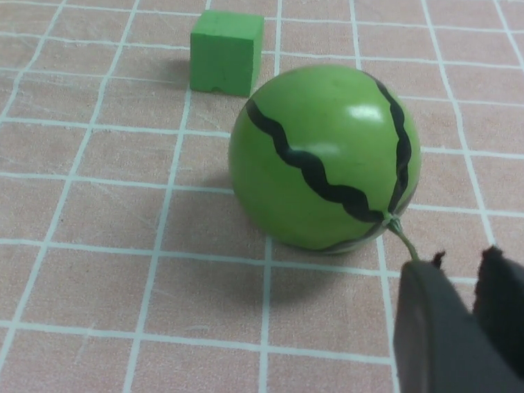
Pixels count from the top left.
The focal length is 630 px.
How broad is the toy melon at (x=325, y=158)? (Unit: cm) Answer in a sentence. A grasp on the toy melon at (x=325, y=158) requires a jaw opening of about 7.4 centimeters.
